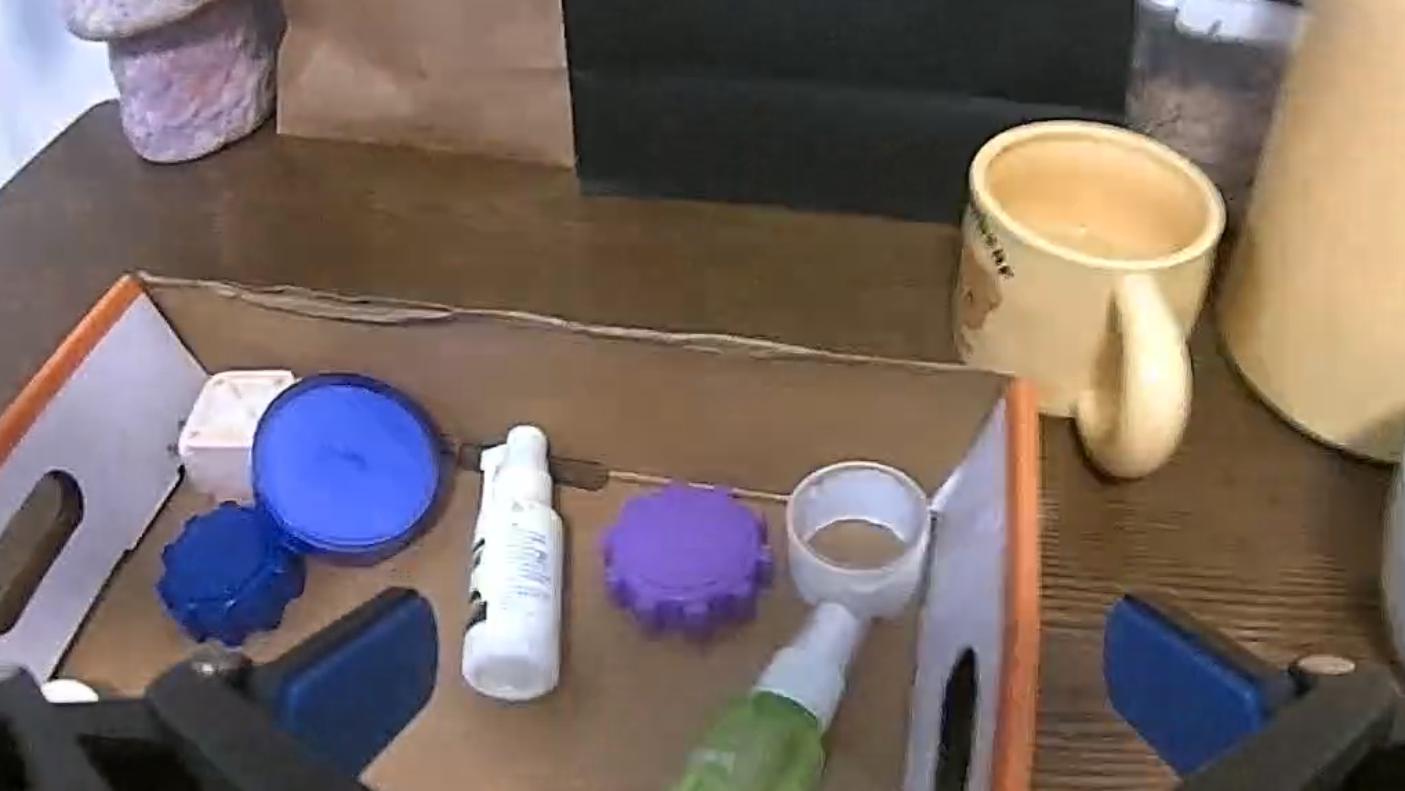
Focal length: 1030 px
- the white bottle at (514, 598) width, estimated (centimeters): 2.8
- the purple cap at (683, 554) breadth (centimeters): 5.3
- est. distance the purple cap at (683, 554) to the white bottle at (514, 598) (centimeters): 5.5
